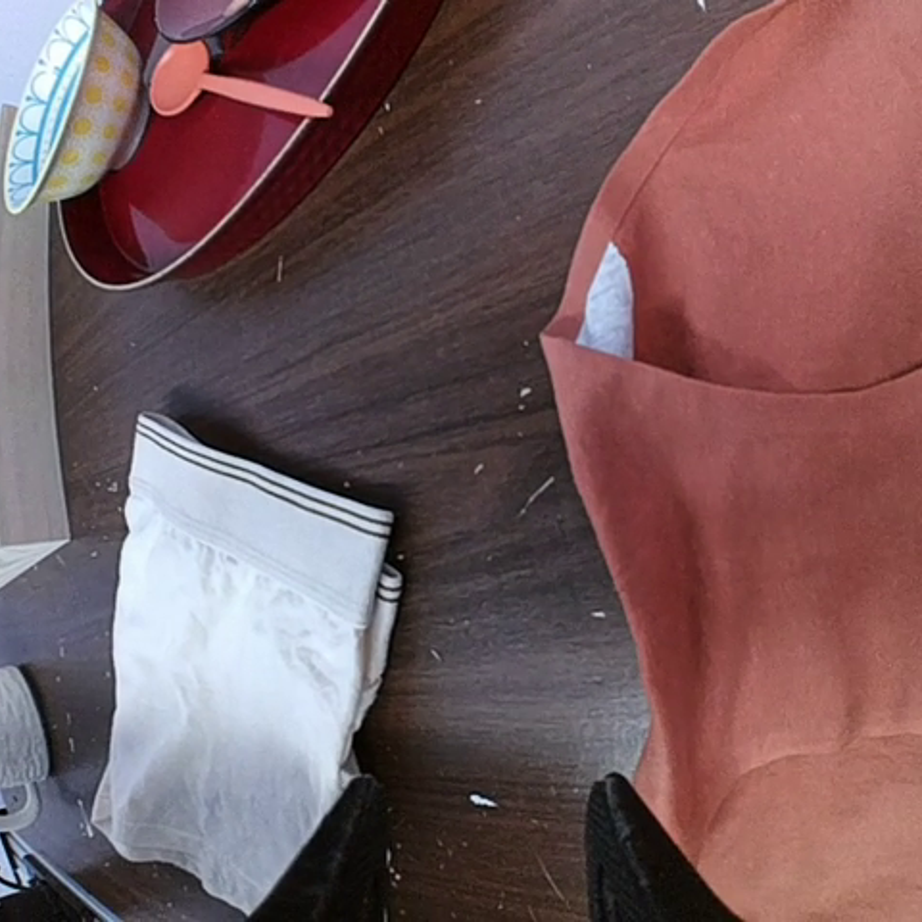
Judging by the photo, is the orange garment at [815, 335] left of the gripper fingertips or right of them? right
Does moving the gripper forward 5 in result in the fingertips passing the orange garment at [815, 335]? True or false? true
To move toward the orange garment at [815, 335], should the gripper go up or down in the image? up
